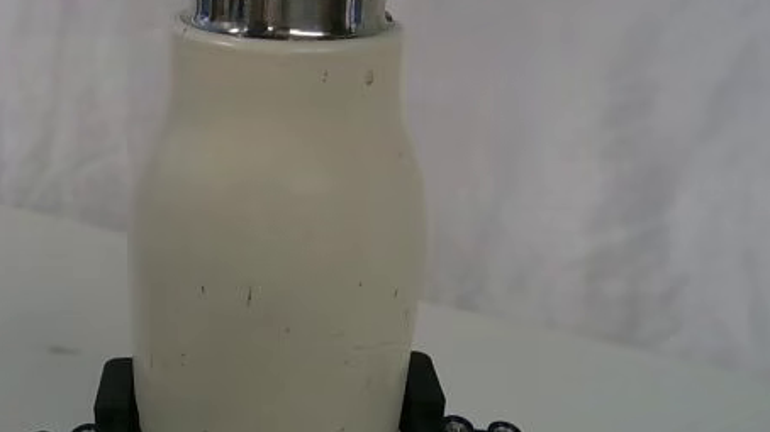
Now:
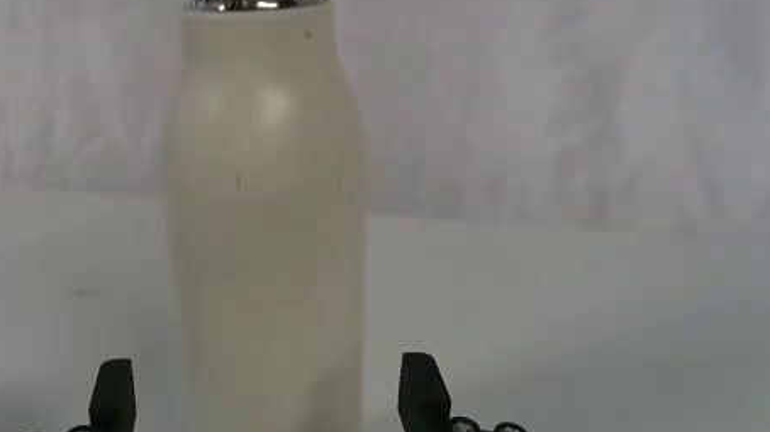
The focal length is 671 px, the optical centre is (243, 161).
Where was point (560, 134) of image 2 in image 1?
[601, 235]
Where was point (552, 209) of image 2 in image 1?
[579, 312]
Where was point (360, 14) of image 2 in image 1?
[400, 74]
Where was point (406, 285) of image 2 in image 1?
hidden
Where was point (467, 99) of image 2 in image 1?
[504, 181]
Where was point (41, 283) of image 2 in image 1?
[12, 333]
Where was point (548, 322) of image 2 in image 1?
out of view
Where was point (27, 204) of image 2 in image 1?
[12, 226]
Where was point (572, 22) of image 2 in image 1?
[632, 117]
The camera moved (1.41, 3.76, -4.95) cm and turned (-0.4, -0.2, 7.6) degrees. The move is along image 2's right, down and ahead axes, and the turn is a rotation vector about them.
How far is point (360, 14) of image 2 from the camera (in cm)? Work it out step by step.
Match in image 1: (400, 74)
Lens distortion: small
Corrected for the turn = (400, 74) rotated by (0.4, 0.2, -7.6) degrees = (389, 49)
Parallax in y = 49 - 14 = 35 px
Pixels from centre = 49 - 161 = -112 px
Depth = (focal length * move down - pixels from centre * move ahead) / parallax = (671 * 3.76 - (-112) * (-4.95)) / 35 = (2522.96 - 554.4) / 35 = 1968.56 / 35 = 56.2 cm
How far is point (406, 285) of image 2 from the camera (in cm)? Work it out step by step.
Match in image 1: hidden, so can't triangulate
Depth by eye: about 44.2 cm
